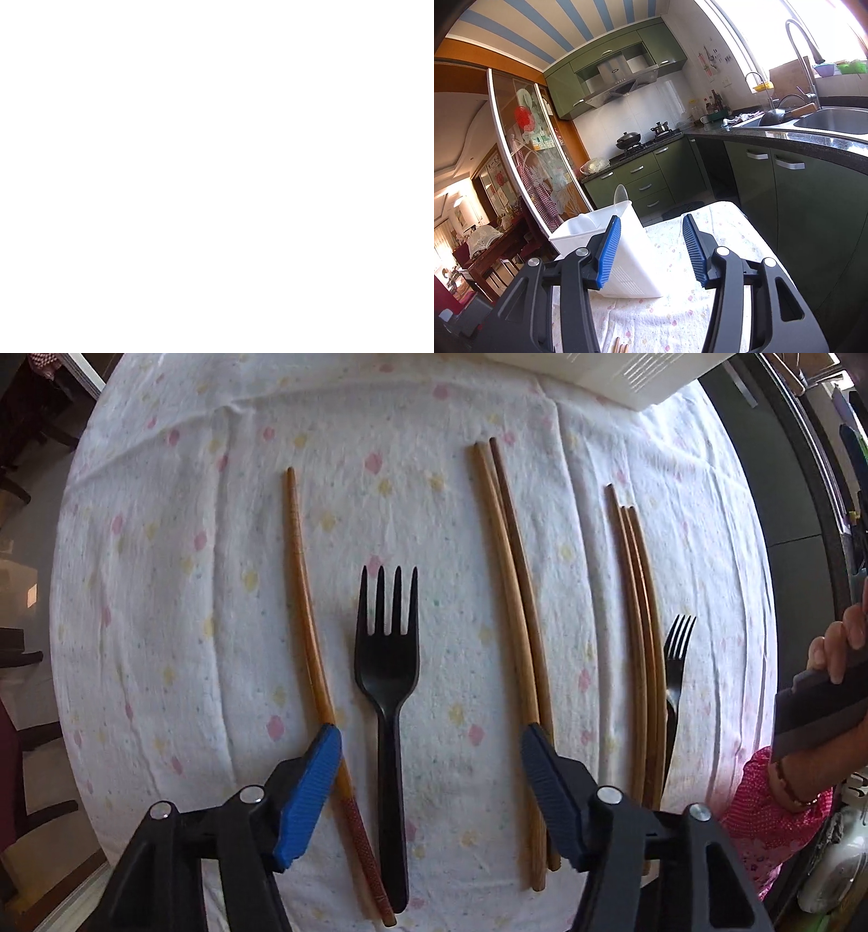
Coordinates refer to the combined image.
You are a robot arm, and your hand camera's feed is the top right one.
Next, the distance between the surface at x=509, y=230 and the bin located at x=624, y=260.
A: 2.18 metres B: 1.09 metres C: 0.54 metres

A: 2.18 metres

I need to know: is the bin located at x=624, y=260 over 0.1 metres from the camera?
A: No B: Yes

B: Yes

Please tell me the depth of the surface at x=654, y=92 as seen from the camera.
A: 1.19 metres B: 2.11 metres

B: 2.11 metres

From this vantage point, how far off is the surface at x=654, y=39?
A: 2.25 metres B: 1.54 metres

B: 1.54 metres

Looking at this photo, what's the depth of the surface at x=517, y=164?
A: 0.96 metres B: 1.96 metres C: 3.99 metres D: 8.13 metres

A: 0.96 metres

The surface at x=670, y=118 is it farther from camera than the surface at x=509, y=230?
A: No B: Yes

B: Yes

